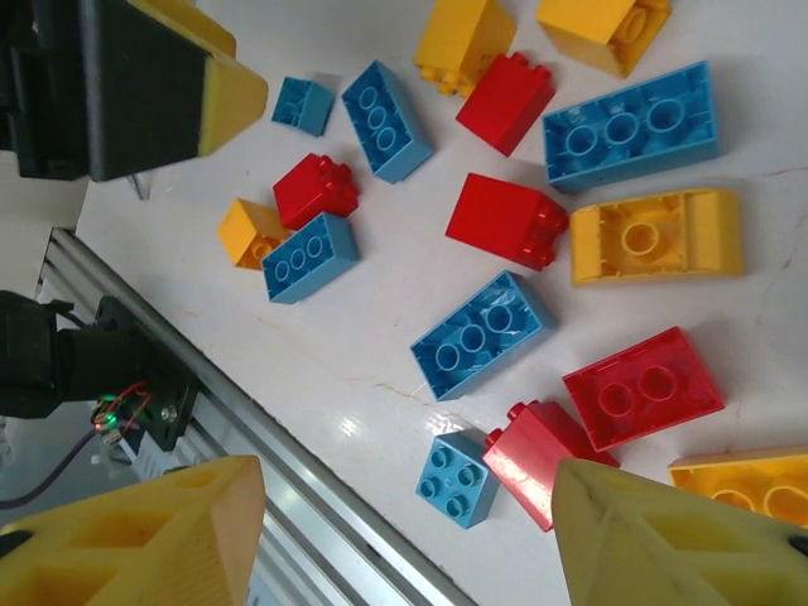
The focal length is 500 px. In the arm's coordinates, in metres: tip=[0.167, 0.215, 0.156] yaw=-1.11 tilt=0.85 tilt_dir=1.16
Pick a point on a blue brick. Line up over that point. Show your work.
Blue brick: pixel (649, 126)
Where the gripper would land: (596, 427)
Offset right in the picture ≈ 0.027 m
Offset up in the picture ≈ 0.116 m
Picture right, in the arm's axes = (cos(yaw), sin(yaw)) = (cos(-1.11), sin(-1.11)) = (0.445, -0.896)
Picture up, in the arm's axes = (-sin(yaw), cos(yaw)) = (0.896, 0.445)
Move = offset right * picture right + offset up * picture up = 0.027 * (0.445, -0.896) + 0.116 * (0.896, 0.445) = (0.116, 0.027) m
Goal = tip + move = (0.167, 0.215) + (0.116, 0.027) = (0.283, 0.242) m
Length of the move = sqrt(0.116^2 + 0.027^2) = 0.119 m
Lined up before moving (within 0.02 m)? 0.119 >= 0.02, so no
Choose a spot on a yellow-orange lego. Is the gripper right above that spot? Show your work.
Yellow-orange lego: pixel (674, 234)
Where the gripper would land: (596, 427)
Offset right in the picture ≈ 0.031 m
Offset up in the picture ≈ 0.075 m
Picture right, in the arm's axes = (cos(yaw), sin(yaw)) = (cos(-1.11), sin(-1.11)) = (0.445, -0.896)
Picture up, in the arm's axes = (-sin(yaw), cos(yaw)) = (0.896, 0.445)
Move = offset right * picture right + offset up * picture up = 0.031 * (0.445, -0.896) + 0.075 * (0.896, 0.445) = (0.081, 0.006) m
Goal = tip + move = (0.167, 0.215) + (0.081, 0.006) = (0.248, 0.221) m
Length of the move = sqrt(0.081^2 + 0.006^2) = 0.081 m
Lined up (within 0.02 m)? 0.081 >= 0.02, so no
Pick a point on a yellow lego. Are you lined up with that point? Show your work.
Yellow lego: pixel (467, 32)
Where the gripper would land: (596, 427)
Offset right in the picture ≈ -0.047 m
Offset up in the picture ≈ 0.184 m
Picture right, in the arm's axes = (cos(yaw), sin(yaw)) = (cos(-1.11), sin(-1.11)) = (0.445, -0.896)
Picture up, in the arm's axes = (-sin(yaw), cos(yaw)) = (0.896, 0.445)
Move = offset right * picture right + offset up * picture up = -0.047 * (0.445, -0.896) + 0.184 * (0.896, 0.445) = (0.144, 0.124) m
Goal = tip + move = (0.167, 0.215) + (0.144, 0.124) = (0.311, 0.339) m
Length of the move = sqrt(0.144^2 + 0.124^2) = 0.190 m
Lined up (within 0.02 m)? 0.190 >= 0.02, so no
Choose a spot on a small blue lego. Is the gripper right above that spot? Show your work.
Small blue lego: pixel (321, 251)
Where the gripper would land: (596, 427)
Offset right in the picture ≈ -0.156 m
Offset up in the picture ≈ 0.093 m
Picture right, in the arm's axes = (cos(yaw), sin(yaw)) = (cos(-1.11), sin(-1.11)) = (0.445, -0.896)
Picture up, in the arm's axes = (-sin(yaw), cos(yaw)) = (0.896, 0.445)
Move = offset right * picture right + offset up * picture up = -0.156 * (0.445, -0.896) + 0.093 * (0.896, 0.445) = (0.014, 0.181) m
Goal = tip + move = (0.167, 0.215) + (0.014, 0.181) = (0.181, 0.396) m
Length of the move = sqrt(0.014^2 + 0.181^2) = 0.182 m
Lined up (within 0.02 m)? 0.182 >= 0.02, so no
